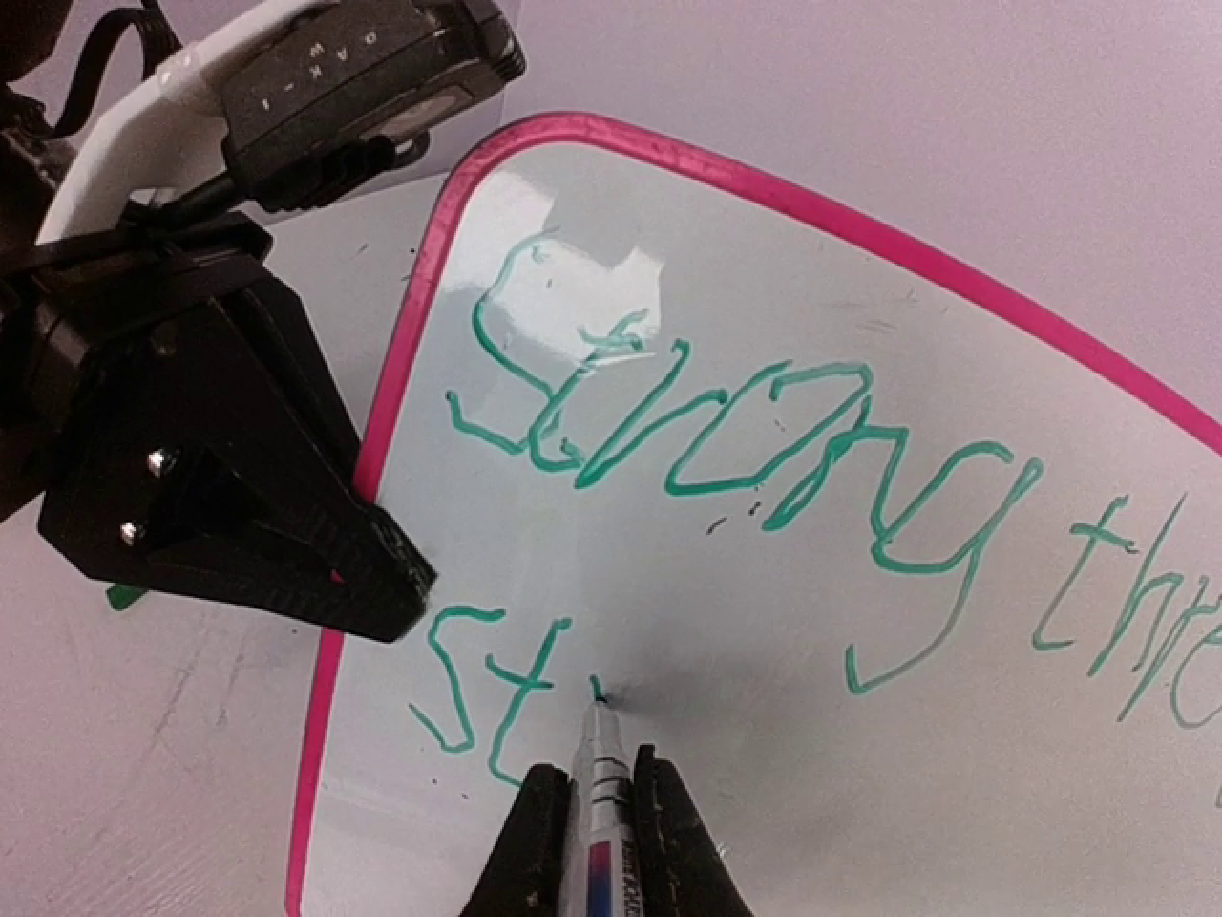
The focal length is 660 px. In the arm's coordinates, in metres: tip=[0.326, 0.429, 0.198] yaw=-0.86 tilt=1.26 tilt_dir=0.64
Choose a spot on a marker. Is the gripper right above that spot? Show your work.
Marker: at (600, 887)
Where the gripper would land: (612, 789)
Error right in the picture ≈ -0.008 m
Error up in the picture ≈ -0.020 m
Picture right, in the arm's axes = (cos(yaw), sin(yaw)) = (cos(-0.86), sin(-0.86)) = (0.652, -0.758)
Picture up, in the arm's axes = (-sin(yaw), cos(yaw)) = (0.758, 0.652)
Move = error right · picture right + error up · picture up = -0.008 · (0.652, -0.758) + (-0.020) · (0.758, 0.652) = (-0.020, -0.007) m
Target = tip + move = (0.326, 0.429) + (-0.020, -0.007) = (0.306, 0.422) m
Distance to move = √((-0.020)² + (-0.007)²) = 0.021 m
Lined up (within 0.02 m)? 0.021 ≥ 0.02, so no
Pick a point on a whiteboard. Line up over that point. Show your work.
Whiteboard: at (722, 449)
Where the gripper would land: (612, 789)
Error right in the picture ≈ 0.018 m
Error up in the picture ≈ 0.058 m
Picture right, in the arm's axes = (cos(yaw), sin(yaw)) = (cos(-0.86), sin(-0.86)) = (0.652, -0.758)
Picture up, in the arm's axes = (-sin(yaw), cos(yaw)) = (0.758, 0.652)
Move = error right · picture right + error up · picture up = 0.018 · (0.652, -0.758) + 0.058 · (0.758, 0.652) = (0.056, 0.024) m
Target = tip + move = (0.326, 0.429) + (0.056, 0.024) = (0.382, 0.453) m
Distance to move = √(0.056² + 0.024²) = 0.061 m
Lined up before moving (within 0.02 m)? 0.061 ≥ 0.02, so no
